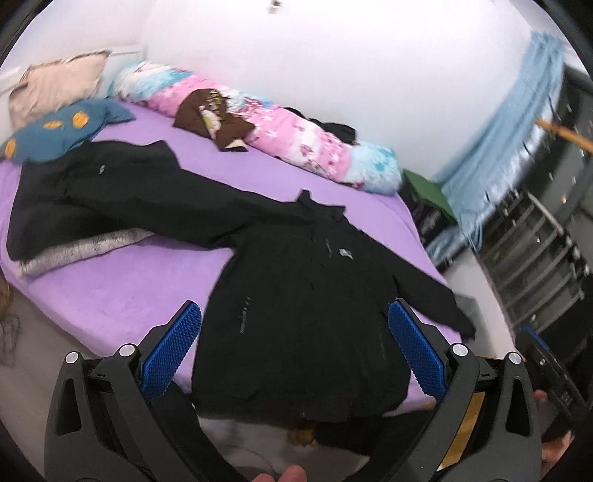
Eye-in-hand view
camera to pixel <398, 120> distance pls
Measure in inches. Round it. Maybe 50 in.
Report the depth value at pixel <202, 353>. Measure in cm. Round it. About 39 cm.
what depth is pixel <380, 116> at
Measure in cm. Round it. Pixel <380, 116> sits about 128 cm away.
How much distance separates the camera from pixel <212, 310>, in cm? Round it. It's roughly 46 cm from the lens.
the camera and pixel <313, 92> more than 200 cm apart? Nope
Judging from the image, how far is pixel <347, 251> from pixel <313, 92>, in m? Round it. Somewhere around 1.08 m.
